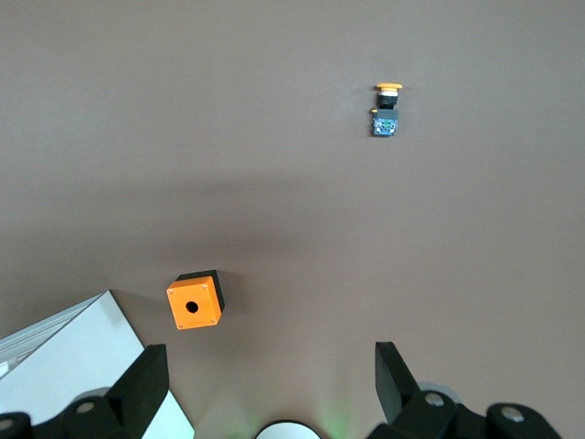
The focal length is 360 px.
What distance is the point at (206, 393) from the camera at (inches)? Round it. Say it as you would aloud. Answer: Twenty-eight inches.
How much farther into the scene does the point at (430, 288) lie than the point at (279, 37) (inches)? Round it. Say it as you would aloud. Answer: Four inches.
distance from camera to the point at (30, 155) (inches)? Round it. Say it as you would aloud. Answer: Twenty-four inches.
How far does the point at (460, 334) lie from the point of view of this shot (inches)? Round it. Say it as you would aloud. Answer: Twenty-six inches.
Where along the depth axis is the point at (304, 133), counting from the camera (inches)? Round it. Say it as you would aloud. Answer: Twenty-three inches.
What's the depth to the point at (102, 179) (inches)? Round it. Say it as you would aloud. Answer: Twenty-four inches.
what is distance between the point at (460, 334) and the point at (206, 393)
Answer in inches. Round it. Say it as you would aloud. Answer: Twenty inches.
